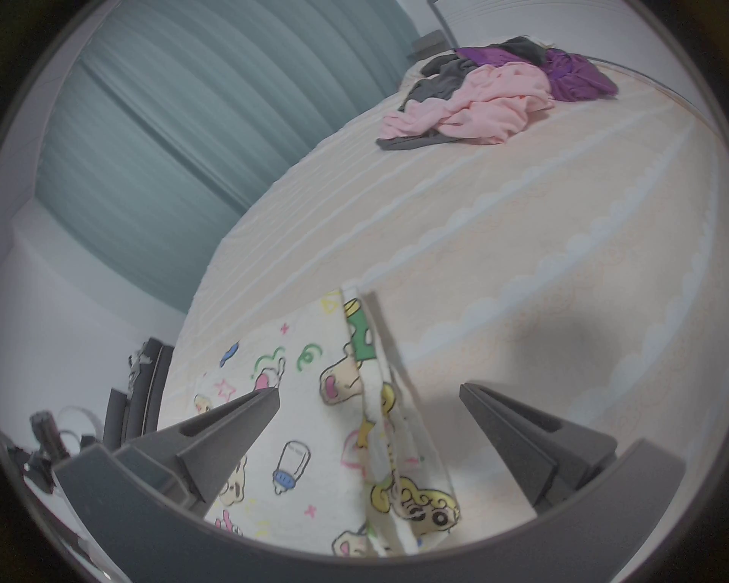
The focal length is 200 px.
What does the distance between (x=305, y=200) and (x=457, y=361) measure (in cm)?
44.3

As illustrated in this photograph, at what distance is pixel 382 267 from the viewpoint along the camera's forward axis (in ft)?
0.56

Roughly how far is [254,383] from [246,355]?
2.5 centimetres

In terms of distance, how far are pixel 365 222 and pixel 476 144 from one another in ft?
0.57

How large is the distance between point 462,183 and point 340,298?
0.16m

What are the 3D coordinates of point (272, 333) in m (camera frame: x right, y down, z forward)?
(-0.072, 0.033, 0.146)

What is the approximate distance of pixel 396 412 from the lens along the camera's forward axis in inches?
3.87

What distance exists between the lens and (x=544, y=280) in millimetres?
92

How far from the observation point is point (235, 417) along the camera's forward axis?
0.183 feet

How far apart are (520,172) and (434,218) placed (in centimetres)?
9.8

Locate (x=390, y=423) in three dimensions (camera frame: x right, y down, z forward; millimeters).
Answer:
(14, 71, 94)

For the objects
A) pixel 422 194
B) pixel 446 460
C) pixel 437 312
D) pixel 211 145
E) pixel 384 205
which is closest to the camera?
pixel 446 460

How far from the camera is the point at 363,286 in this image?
173 millimetres

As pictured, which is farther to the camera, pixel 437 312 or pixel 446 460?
pixel 437 312

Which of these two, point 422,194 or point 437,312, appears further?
point 422,194

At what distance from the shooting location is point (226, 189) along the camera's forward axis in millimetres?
1124

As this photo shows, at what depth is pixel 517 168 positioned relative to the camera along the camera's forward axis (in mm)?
138

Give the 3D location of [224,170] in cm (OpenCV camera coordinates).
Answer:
(-94.9, -82.6, 103.4)

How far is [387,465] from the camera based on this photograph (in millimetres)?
74

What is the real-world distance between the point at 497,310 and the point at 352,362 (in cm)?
9.1

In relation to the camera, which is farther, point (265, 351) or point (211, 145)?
point (211, 145)

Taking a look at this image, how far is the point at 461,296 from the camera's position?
0.12 meters

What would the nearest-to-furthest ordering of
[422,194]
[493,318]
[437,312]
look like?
[493,318], [437,312], [422,194]
